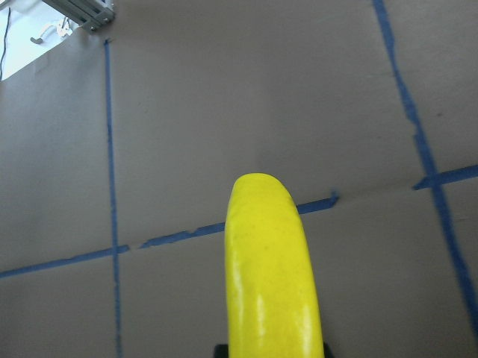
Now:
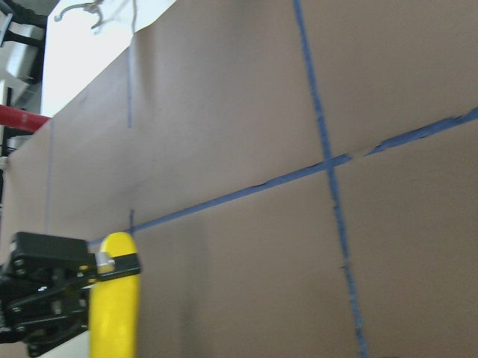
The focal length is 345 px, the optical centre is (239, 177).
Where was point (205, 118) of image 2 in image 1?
[36, 187]
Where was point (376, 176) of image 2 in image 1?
[140, 267]
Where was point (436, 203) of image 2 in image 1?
[170, 295]
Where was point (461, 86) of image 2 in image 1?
[194, 209]
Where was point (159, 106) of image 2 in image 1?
[1, 165]
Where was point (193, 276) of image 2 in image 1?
[10, 334]
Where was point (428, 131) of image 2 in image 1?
[172, 238]
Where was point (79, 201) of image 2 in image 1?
out of view
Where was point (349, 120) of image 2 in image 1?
[130, 217]
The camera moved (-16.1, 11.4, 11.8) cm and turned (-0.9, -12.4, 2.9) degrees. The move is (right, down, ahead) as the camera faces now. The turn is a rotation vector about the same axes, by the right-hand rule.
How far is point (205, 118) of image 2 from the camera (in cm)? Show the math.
In image 1: (36, 187)
Lens distortion: small
Without the rotation = (36, 187) rotated by (0.9, 12.4, -2.9) degrees = (127, 188)
Shift in x = 127 - 205 = -78 px
Pixels from centre = 127 - 239 = -112 px
Depth = (focal length * move right - pixels from centre * move ahead) / shift = (345 * (-16.1) - (-112) * 11.8) / (-78) = (-5554.5 - (-1321.6)) / (-78) = -4232.9 / (-78) = 54.3 cm
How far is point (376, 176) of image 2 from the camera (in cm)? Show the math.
In image 1: (140, 267)
Lens distortion: small
Without the rotation = (140, 267) rotated by (0.9, 12.4, -2.9) degrees = (222, 261)
Shift in x = 222 - 376 = -154 px
Pixels from centre = 222 - 239 = -17 px
Depth = (focal length * move right - pixels from centre * move ahead) / shift = (345 * (-16.1) - (-17) * 11.8) / (-154) = (-5554.5 - (-200.6)) / (-154) = -5353.9 / (-154) = 34.8 cm
